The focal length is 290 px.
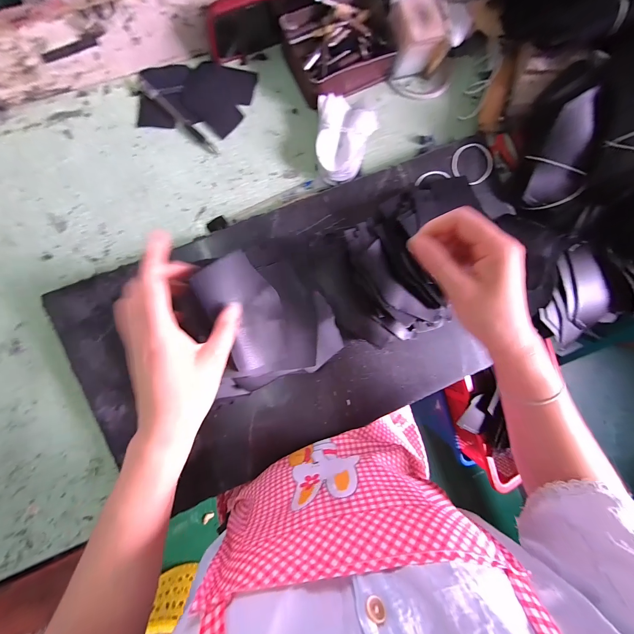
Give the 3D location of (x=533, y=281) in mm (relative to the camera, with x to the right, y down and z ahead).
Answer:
(274, -45, 365)

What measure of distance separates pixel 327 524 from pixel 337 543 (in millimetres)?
19

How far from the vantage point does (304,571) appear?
17.9cm

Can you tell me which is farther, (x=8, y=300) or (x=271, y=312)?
(x=8, y=300)

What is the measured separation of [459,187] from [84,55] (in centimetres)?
48.0

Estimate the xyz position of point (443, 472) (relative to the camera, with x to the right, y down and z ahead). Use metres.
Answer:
(0.478, 0.588, 1.088)

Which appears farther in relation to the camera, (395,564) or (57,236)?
(57,236)

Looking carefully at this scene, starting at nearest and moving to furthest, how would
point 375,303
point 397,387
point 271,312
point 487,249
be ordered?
1. point 487,249
2. point 271,312
3. point 375,303
4. point 397,387

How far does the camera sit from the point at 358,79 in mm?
391

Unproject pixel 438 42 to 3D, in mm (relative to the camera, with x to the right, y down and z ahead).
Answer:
(154, -348, 365)

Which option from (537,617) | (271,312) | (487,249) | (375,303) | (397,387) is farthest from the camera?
(397,387)

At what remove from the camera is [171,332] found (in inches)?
8.59

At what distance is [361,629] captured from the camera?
15.1cm

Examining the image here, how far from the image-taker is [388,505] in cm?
22.2

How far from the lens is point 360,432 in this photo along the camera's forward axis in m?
0.37

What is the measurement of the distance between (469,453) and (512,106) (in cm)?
67.8

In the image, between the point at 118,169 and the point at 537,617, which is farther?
the point at 118,169

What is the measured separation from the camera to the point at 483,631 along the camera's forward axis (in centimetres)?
14.7

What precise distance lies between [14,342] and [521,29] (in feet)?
2.46

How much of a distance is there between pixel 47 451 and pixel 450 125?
0.69m

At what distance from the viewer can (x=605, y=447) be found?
1435 mm

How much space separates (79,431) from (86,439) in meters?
0.01

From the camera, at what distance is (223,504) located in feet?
1.32
